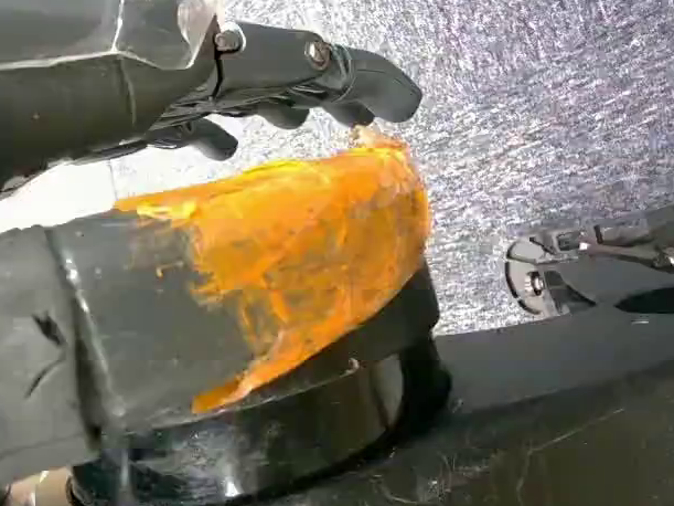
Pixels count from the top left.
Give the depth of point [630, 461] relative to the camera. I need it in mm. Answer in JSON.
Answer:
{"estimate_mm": 111}
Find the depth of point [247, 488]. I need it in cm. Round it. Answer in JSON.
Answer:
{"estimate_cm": 9}
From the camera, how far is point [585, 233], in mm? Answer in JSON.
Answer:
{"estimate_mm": 584}
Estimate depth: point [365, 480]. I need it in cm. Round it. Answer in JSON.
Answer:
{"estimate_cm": 9}
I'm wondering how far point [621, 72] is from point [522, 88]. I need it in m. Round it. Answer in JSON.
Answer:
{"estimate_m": 0.10}
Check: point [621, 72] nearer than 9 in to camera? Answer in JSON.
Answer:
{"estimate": false}
